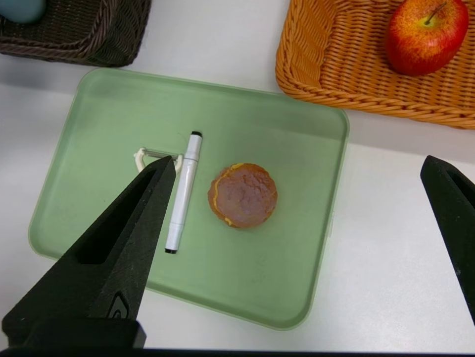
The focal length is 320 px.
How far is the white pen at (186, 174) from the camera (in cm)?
39.4
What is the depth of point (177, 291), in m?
0.385
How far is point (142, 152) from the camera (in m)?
0.429
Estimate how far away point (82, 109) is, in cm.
46.2
